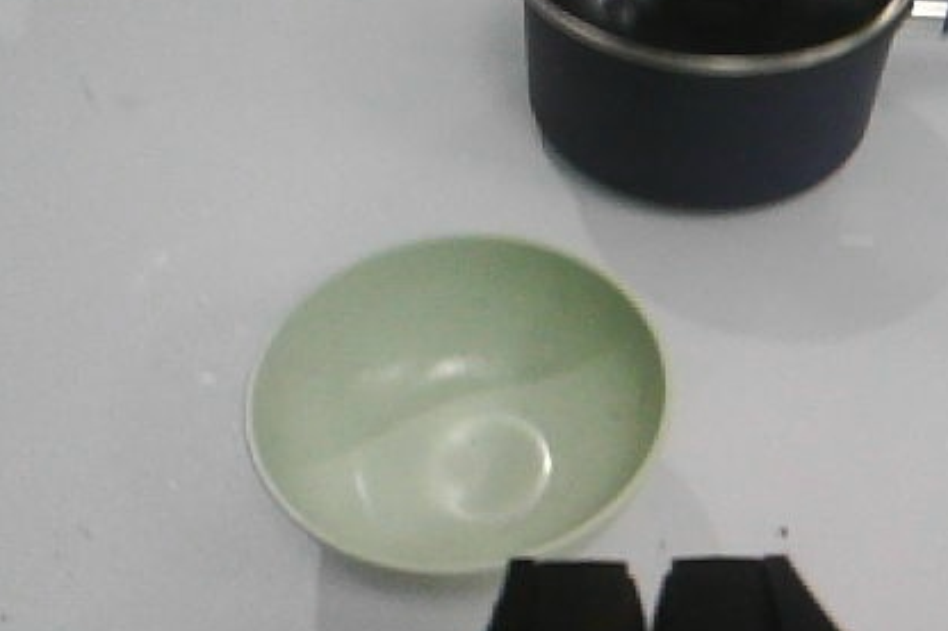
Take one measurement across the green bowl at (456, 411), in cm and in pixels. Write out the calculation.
Real span ≈ 13.4 cm
Edge pixels: (249, 405), (664, 405)
Span in pixels = 664 - 249 = 415 px
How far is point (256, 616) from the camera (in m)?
0.370
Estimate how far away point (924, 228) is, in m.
0.497
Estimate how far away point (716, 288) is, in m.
0.471
